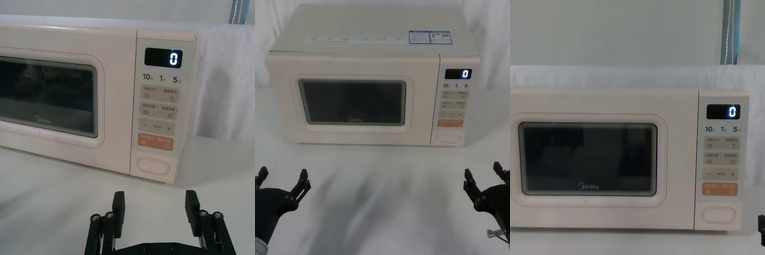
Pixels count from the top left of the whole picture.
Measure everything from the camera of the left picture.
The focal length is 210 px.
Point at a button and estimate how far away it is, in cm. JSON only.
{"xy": [154, 165], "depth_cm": 35.9}
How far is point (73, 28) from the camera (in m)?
0.31
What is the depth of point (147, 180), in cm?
39.1
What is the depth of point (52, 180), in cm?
36.9
